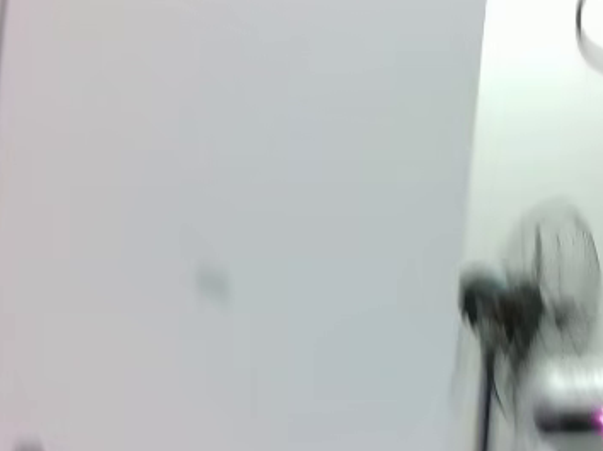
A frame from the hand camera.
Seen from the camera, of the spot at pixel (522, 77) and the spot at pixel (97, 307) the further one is the spot at pixel (522, 77).
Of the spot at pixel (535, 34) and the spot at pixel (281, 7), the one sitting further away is the spot at pixel (535, 34).
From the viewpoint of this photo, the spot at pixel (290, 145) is 0.826 metres away.
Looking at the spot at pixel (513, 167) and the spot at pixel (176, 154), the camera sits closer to the spot at pixel (176, 154).
